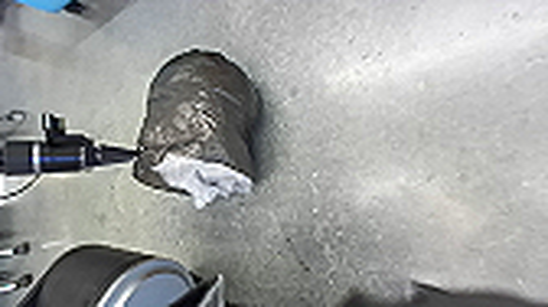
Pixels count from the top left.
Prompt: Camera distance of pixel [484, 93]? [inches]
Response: 19.0

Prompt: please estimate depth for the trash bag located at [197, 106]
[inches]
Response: 22.6

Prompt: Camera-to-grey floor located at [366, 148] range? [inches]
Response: 23.0

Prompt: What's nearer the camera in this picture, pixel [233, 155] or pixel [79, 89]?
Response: pixel [233, 155]

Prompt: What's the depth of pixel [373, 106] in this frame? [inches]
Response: 23.0

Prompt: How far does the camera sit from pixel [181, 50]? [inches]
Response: 37.1

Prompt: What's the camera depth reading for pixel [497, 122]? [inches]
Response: 18.5

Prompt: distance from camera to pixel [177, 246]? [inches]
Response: 34.8

